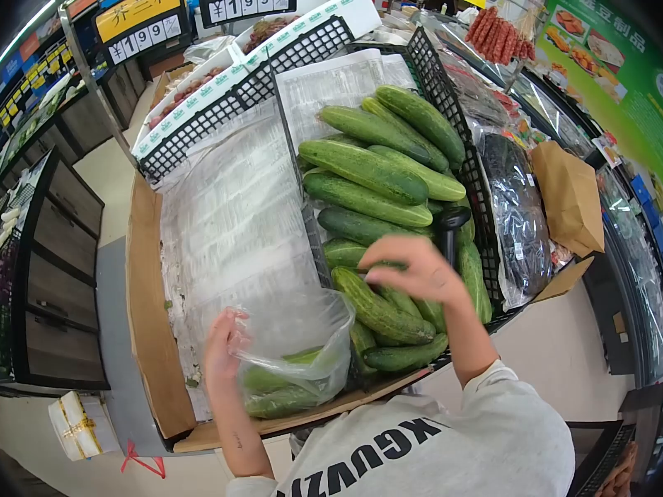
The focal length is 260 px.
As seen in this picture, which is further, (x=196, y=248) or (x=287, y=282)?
(x=196, y=248)

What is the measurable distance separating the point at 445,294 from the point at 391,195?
184mm

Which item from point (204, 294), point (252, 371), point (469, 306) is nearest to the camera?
point (469, 306)

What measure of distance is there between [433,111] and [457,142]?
3.11 inches

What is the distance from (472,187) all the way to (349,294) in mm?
379

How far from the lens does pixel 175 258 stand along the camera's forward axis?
0.61 metres

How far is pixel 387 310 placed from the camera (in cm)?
42.5

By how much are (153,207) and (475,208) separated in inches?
35.21

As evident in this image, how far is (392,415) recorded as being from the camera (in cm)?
28.9

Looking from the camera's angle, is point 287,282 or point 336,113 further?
point 287,282

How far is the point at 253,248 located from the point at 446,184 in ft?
1.33

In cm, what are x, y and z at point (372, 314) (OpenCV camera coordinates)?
(6.8, 11.0, 41.6)

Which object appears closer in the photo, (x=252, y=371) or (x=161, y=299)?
(x=252, y=371)

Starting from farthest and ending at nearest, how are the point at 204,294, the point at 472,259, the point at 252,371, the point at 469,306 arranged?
the point at 204,294
the point at 472,259
the point at 252,371
the point at 469,306

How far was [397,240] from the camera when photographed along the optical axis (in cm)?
27.7

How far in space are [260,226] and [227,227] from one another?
10.3 centimetres

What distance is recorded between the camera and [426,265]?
0.26 metres

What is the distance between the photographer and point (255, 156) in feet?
1.89

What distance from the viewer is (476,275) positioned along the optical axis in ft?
1.48

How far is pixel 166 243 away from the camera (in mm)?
629

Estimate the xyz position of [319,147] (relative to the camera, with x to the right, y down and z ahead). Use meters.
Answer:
(-0.020, -0.166, 0.397)

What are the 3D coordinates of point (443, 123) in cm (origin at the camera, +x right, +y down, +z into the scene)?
(22.1, -25.0, 42.9)

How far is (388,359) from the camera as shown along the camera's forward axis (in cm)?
42.7
